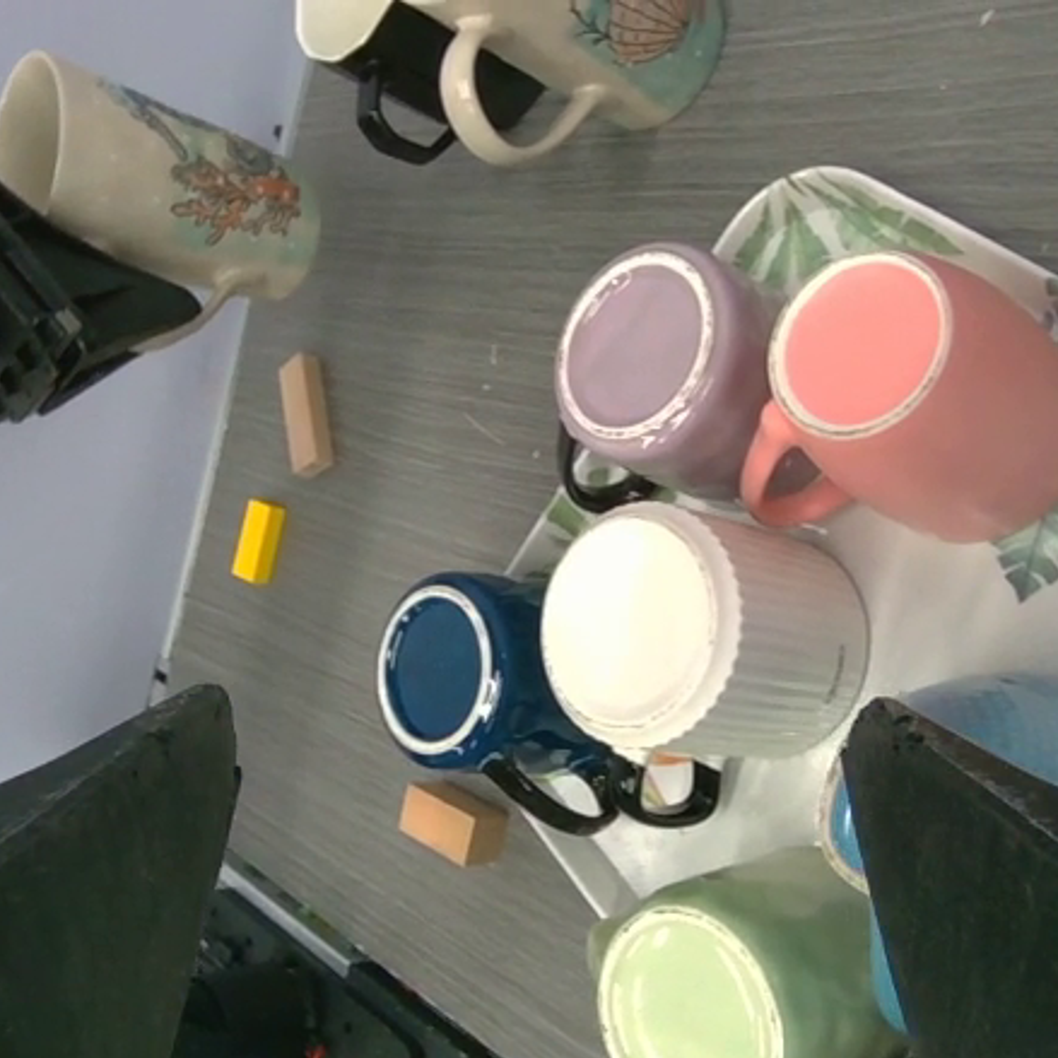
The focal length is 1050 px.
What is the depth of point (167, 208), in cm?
47.4
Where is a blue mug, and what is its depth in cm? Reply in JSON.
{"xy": [475, 716], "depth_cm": 41.2}
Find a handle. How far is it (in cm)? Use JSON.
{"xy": [483, 138], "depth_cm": 42.2}
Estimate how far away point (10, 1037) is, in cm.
8.7
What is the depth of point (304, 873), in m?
0.615
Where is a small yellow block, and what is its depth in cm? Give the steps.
Pixel: (261, 516)
Endpoints: (248, 582), (270, 501)
Apparent size = √((270 - 248)² + (582 - 501)²) = 84 px
Real size ≈ 5.4 cm
Depth = focal length · real size / apparent size = 1050 · 5.4 / 84 = 67.5 cm
